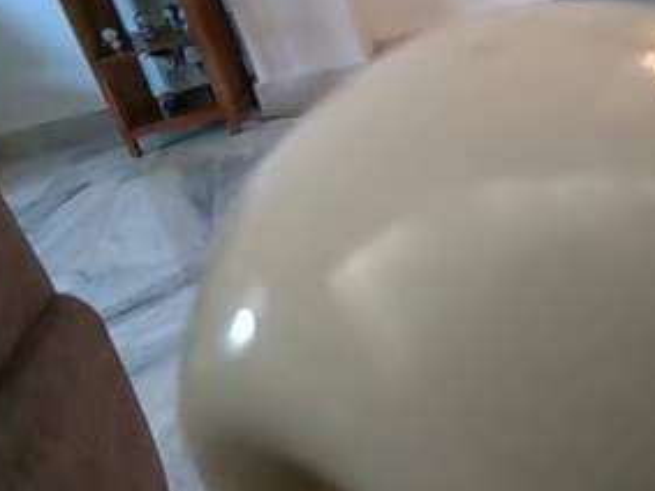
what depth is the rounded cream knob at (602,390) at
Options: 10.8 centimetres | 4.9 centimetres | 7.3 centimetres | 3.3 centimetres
4.9 centimetres
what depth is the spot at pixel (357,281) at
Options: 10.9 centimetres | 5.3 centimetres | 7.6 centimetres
5.3 centimetres
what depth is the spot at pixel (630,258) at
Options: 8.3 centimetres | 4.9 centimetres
4.9 centimetres
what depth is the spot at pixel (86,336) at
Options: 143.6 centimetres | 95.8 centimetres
95.8 centimetres
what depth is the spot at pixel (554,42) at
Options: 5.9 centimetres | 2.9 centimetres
5.9 centimetres
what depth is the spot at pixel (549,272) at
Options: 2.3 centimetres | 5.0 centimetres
5.0 centimetres
